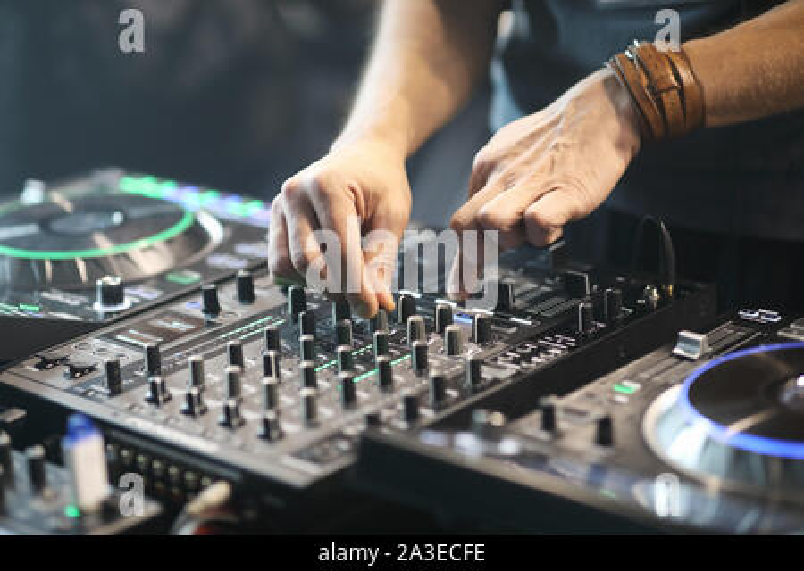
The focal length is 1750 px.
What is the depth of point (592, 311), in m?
1.122
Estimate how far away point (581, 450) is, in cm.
93.5
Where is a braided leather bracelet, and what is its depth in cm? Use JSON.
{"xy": [660, 90], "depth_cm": 113.1}
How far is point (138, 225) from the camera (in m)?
1.351
